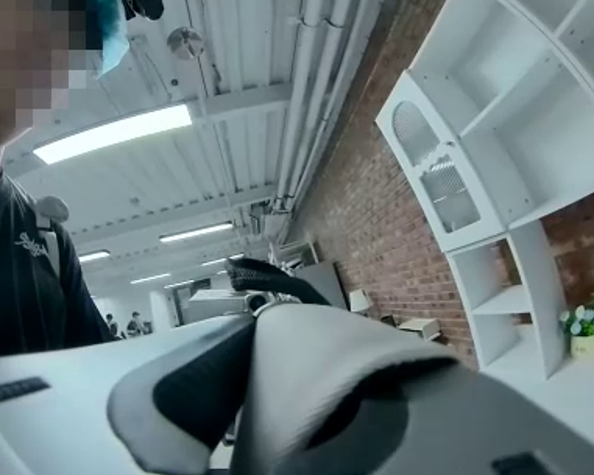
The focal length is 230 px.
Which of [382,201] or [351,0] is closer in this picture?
[351,0]

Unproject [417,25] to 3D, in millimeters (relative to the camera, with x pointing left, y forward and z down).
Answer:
(-652, 858, -1036)

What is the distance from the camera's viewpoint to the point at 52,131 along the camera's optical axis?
1.274 metres

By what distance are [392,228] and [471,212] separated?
3.411 feet

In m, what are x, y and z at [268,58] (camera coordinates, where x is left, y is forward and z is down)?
(0.191, 1.515, -1.396)

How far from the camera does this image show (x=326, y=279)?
9.838ft

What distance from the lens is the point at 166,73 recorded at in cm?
131.7

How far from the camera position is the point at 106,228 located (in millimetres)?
2976

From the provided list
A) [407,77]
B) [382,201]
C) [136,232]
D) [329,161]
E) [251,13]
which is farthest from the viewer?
[136,232]

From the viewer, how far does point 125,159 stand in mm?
2036

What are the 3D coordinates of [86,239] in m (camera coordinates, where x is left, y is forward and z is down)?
(3.255, 2.867, 0.134)

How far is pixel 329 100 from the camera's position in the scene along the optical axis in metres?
1.668

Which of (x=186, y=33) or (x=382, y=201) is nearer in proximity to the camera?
(x=186, y=33)

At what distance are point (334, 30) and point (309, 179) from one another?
2055 mm

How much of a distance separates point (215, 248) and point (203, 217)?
659 mm

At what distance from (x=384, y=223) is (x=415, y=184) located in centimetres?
91.5

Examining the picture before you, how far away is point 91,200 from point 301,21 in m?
3.218

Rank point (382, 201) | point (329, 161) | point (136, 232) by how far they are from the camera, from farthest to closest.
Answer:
point (136, 232), point (329, 161), point (382, 201)

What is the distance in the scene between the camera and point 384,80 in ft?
4.138

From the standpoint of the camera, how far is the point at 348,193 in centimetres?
223.6

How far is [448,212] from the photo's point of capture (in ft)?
2.635

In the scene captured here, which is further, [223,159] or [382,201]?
[223,159]

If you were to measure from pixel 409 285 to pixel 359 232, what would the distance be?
72.6cm
